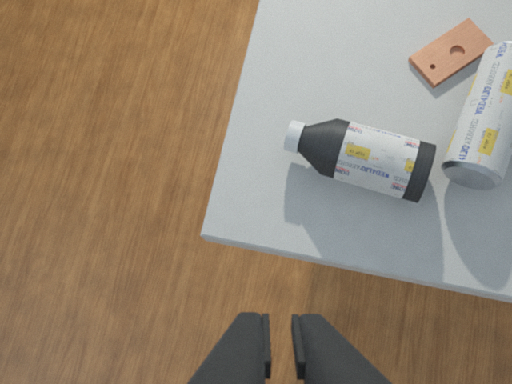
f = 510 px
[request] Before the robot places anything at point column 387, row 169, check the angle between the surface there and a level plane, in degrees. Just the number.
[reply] 31
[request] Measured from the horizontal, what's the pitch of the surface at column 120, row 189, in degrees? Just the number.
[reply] 0
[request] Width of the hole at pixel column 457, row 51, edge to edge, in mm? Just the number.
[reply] 15
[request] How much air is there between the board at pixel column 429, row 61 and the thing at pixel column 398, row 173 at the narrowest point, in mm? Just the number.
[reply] 75
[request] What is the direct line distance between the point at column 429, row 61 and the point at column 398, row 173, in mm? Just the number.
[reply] 147
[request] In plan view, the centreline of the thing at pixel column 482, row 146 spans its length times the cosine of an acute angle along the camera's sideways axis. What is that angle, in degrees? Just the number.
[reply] 66
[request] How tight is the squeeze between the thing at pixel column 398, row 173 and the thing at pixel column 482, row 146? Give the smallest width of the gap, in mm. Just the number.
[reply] 11
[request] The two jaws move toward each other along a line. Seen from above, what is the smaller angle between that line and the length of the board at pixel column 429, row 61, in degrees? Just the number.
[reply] 35
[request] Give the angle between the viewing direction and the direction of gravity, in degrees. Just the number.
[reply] 18
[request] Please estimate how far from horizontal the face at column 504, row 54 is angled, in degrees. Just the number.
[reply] 26
